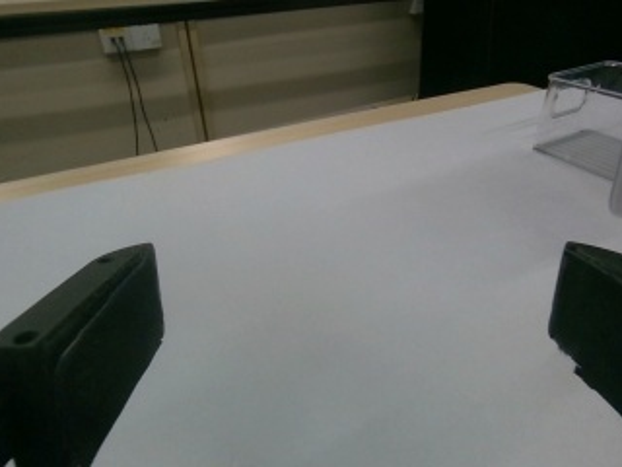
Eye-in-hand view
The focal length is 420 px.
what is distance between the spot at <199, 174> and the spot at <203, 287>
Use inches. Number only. 6.3
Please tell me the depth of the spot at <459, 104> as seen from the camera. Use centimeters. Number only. 61.4
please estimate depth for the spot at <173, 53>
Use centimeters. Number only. 137.5
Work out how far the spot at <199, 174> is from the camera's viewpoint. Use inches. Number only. 15.9
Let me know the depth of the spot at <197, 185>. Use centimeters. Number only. 38.6
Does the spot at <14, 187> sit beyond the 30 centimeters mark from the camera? yes
